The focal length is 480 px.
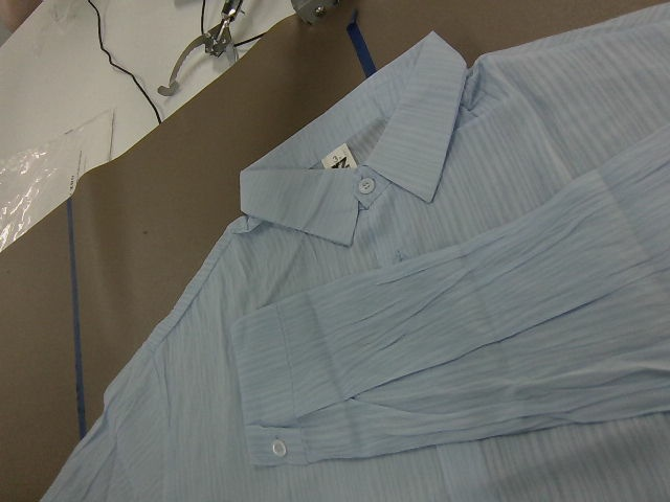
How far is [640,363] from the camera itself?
25.1cm

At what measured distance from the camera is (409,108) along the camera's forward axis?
363mm

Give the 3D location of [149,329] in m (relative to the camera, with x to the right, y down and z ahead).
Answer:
(-0.177, 0.076, 0.458)

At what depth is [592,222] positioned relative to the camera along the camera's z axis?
28.0 cm

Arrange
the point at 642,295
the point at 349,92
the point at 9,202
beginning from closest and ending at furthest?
the point at 642,295
the point at 349,92
the point at 9,202

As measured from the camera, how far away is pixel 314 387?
1.145ft

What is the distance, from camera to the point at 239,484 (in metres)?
0.36

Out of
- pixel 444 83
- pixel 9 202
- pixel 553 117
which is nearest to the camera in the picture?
pixel 553 117

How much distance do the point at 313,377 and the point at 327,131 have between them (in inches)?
7.79

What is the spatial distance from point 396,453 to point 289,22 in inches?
15.10

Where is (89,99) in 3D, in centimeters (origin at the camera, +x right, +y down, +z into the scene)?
(-42.6, -25.9, 83.5)

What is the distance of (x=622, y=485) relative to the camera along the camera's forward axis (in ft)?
0.79

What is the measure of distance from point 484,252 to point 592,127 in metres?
0.10

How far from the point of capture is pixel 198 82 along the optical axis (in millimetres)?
688

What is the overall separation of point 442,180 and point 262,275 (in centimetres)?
16.6

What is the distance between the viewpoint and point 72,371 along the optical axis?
1.650 ft

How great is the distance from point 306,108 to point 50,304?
37.8 centimetres

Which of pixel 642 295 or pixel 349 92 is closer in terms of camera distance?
pixel 642 295

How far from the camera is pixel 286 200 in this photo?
0.40 m

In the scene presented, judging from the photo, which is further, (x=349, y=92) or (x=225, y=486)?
(x=349, y=92)

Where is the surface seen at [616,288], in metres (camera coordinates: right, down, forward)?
(0.154, 0.021, 0.266)

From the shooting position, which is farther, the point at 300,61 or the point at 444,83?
the point at 300,61

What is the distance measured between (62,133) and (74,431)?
1.922 ft
